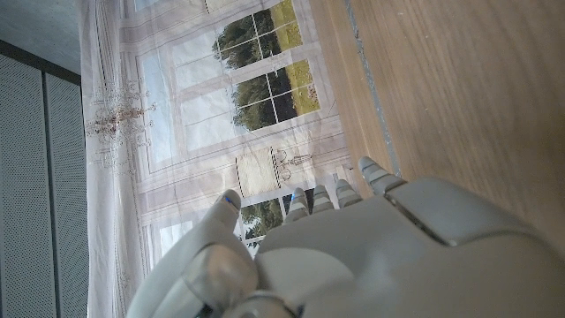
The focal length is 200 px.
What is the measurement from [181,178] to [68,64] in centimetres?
142.1

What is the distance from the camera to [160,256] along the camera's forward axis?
1.883 ft

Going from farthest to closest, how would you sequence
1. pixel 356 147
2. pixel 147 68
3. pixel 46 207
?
pixel 46 207 > pixel 147 68 > pixel 356 147

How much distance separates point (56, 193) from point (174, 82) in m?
1.072

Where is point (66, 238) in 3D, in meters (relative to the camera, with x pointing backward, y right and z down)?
(-1.082, -1.165, 0.378)

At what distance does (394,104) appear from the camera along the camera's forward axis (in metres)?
0.230

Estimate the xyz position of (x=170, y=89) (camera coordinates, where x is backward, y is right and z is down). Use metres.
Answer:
(-0.641, -0.351, -0.224)

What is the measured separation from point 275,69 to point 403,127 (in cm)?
45.1

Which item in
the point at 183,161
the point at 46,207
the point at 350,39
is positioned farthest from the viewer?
the point at 46,207

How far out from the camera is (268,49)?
596 mm

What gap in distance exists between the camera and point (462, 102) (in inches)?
5.35

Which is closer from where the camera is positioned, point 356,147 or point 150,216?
point 356,147

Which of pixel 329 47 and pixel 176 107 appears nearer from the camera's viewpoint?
pixel 329 47

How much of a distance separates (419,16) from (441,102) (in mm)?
66

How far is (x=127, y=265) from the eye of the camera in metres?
0.588

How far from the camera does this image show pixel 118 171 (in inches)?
24.64

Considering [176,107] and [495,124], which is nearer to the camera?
[495,124]

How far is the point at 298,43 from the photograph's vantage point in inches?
22.81

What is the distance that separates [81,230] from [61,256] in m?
0.140

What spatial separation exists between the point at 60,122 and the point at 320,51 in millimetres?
1576

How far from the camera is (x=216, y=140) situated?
58.7cm

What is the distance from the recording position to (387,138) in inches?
10.59

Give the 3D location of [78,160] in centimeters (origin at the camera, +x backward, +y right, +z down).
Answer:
(-121.9, -124.2, -2.3)
